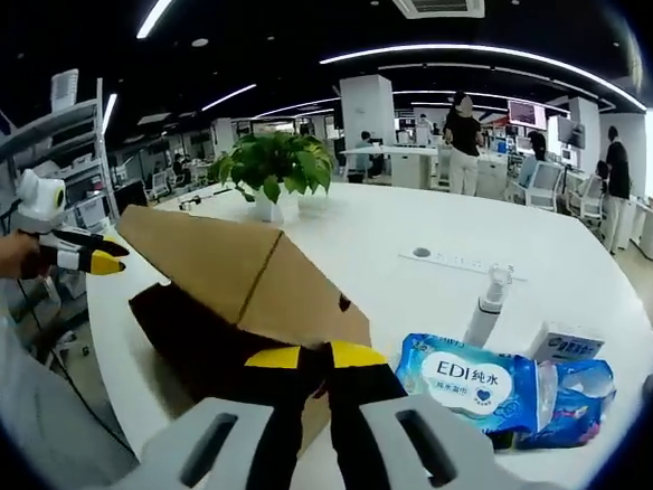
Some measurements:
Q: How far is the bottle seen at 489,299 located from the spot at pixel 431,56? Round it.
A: 5.07 meters
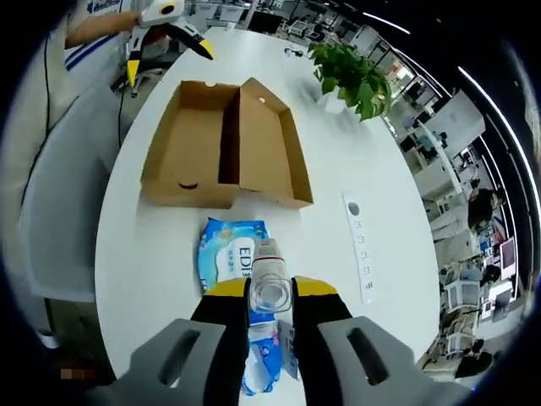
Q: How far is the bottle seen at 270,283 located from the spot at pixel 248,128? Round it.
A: 0.30 meters
